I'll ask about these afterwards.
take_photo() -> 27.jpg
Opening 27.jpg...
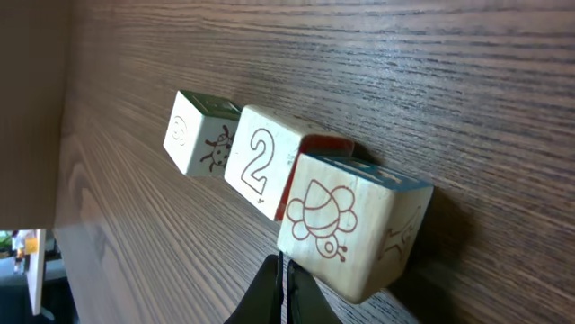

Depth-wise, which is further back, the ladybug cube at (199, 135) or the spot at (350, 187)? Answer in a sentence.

In this photo, of the ladybug cube at (199, 135) and the spot at (350, 187), the more distant one is the ladybug cube at (199, 135).

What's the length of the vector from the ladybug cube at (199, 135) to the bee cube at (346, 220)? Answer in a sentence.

The distance of the ladybug cube at (199, 135) from the bee cube at (346, 220) is about 3.1 in.

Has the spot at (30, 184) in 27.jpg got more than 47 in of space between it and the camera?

No

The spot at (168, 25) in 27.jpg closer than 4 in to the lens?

No

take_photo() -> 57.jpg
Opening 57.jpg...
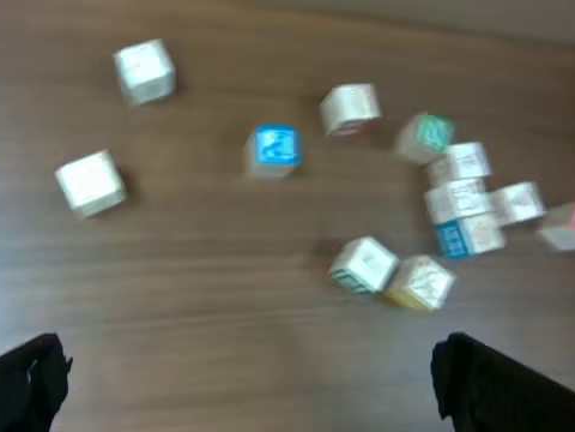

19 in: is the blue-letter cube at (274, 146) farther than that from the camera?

No

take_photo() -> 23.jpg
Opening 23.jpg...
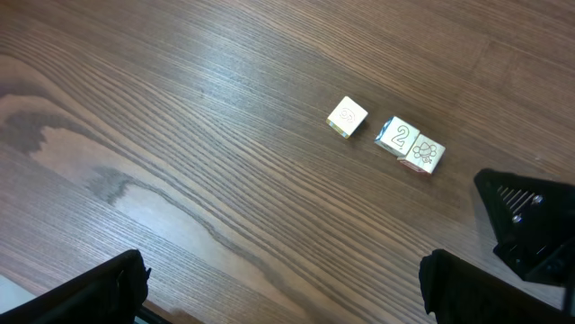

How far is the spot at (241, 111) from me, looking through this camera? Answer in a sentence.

The distance from the camera to the spot at (241, 111) comes out to 13.2 in.

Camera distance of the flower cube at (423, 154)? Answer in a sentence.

The picture puts the flower cube at (423, 154) at a depth of 11.4 in.

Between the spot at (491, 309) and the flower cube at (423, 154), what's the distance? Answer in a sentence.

As the crow flies, the spot at (491, 309) to the flower cube at (423, 154) is 9.5 in.

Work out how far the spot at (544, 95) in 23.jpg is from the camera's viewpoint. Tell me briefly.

The spot at (544, 95) in 23.jpg sits 12.3 in from the camera.

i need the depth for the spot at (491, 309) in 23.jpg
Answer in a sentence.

The spot at (491, 309) in 23.jpg has a depth from the camera of 2.7 in.

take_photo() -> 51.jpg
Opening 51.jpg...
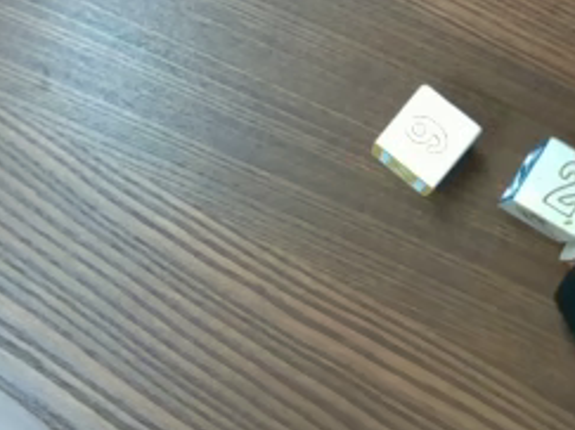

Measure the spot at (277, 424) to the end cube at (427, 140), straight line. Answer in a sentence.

In the real scene, the spot at (277, 424) and the end cube at (427, 140) are separated by 5.2 in, point to point.

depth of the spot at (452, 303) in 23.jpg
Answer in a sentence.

The camera is separated from the spot at (452, 303) in 23.jpg by 3.3 in.

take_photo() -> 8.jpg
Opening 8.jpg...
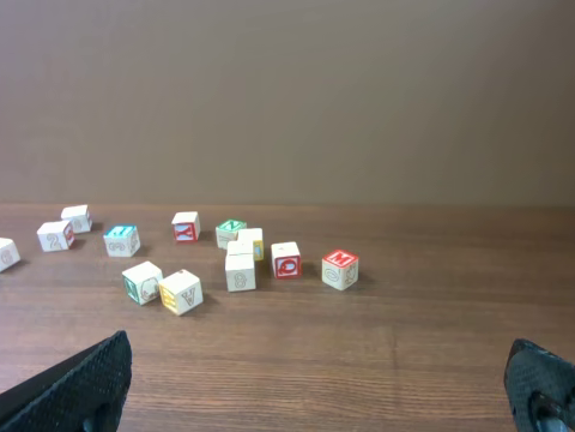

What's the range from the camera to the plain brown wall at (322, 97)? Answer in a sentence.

Looking through the camera, the plain brown wall at (322, 97) is about 22.0 in away.

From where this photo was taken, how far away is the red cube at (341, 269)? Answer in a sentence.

The camera is separated from the red cube at (341, 269) by 16.2 in.

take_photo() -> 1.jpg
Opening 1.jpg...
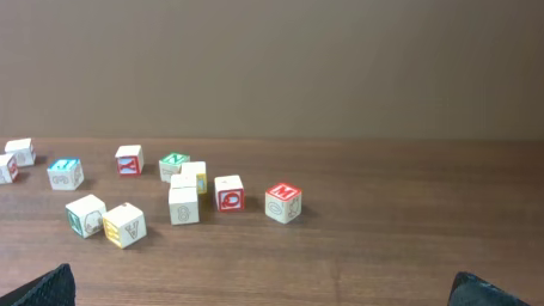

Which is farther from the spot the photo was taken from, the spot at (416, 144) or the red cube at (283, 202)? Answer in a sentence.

Measured from the camera, the farther of the spot at (416, 144) and the red cube at (283, 202) is the spot at (416, 144).

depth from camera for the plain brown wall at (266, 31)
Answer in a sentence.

The plain brown wall at (266, 31) sits 22.0 in from the camera.

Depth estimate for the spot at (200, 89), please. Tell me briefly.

The depth at the spot at (200, 89) is 23.6 in.

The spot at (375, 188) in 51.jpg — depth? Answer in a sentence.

The range from the camera to the spot at (375, 188) in 51.jpg is 13.0 in.

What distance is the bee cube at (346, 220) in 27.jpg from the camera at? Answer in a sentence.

The distance from the camera to the bee cube at (346, 220) in 27.jpg is 2.8 in.

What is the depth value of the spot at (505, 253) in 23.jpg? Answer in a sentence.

The camera sees the spot at (505, 253) in 23.jpg at a depth of 8.2 in.

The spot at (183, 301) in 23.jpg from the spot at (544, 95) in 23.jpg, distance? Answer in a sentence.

Taking depth into account, the spot at (183, 301) in 23.jpg and the spot at (544, 95) in 23.jpg are 18.2 in apart.

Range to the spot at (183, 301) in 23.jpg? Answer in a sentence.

From the look of it, the spot at (183, 301) in 23.jpg is 13.2 in from the camera.

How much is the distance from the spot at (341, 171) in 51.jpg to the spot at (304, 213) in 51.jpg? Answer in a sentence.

The segment joining the spot at (341, 171) in 51.jpg and the spot at (304, 213) in 51.jpg has a length of 1.0 in.

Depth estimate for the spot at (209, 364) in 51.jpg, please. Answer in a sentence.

From the look of it, the spot at (209, 364) in 51.jpg is 12.9 in from the camera.

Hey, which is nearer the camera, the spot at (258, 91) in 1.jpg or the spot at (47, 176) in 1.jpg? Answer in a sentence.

Checking the spot at (258, 91) in 1.jpg against the spot at (47, 176) in 1.jpg, the one with less depth is the spot at (47, 176) in 1.jpg.

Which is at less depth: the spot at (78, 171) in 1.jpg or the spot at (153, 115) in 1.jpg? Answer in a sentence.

Looking at the spot at (78, 171) in 1.jpg and the spot at (153, 115) in 1.jpg, what sits nearer the lens is the spot at (78, 171) in 1.jpg.

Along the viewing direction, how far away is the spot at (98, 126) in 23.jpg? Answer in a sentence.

The distance between the lens and the spot at (98, 126) in 23.jpg is 13.7 in.

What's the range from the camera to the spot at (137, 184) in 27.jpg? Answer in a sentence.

The distance from the camera to the spot at (137, 184) in 27.jpg is 10.0 in.

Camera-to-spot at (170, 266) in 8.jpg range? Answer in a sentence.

The z-distance from the camera to the spot at (170, 266) in 8.jpg is 18.9 in.

